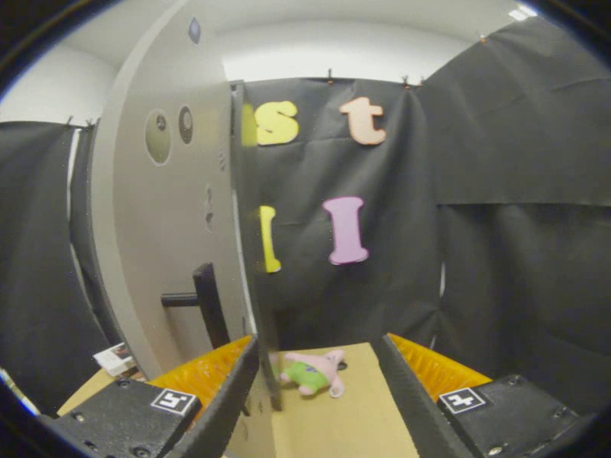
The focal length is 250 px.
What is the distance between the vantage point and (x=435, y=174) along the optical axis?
0.964 m

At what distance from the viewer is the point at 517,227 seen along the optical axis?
55.7 centimetres

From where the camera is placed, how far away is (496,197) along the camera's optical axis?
632 mm

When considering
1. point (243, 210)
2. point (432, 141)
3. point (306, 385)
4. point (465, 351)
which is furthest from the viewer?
point (432, 141)

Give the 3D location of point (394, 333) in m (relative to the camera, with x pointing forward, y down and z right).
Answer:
(1.047, 0.585, 0.440)

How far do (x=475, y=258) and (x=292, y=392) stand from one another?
2.843 feet

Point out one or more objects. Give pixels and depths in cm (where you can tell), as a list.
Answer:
- small plush toy (313, 372): 61.7 cm
- tan counter (352, 431)
- shoe cabinet door (166, 226)

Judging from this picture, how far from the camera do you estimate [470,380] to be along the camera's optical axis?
2.72 inches

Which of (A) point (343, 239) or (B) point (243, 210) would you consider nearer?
(B) point (243, 210)

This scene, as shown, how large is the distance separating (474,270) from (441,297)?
0.280 metres

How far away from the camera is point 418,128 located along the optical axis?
3.218 feet

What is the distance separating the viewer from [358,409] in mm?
508

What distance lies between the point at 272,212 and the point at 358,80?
880 mm

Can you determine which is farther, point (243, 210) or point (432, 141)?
point (432, 141)

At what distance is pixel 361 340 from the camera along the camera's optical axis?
1.068 meters

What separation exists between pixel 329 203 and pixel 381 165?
0.302m

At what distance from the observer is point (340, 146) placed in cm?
100.4

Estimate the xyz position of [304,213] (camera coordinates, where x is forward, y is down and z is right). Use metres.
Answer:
(1.029, -0.077, -0.005)
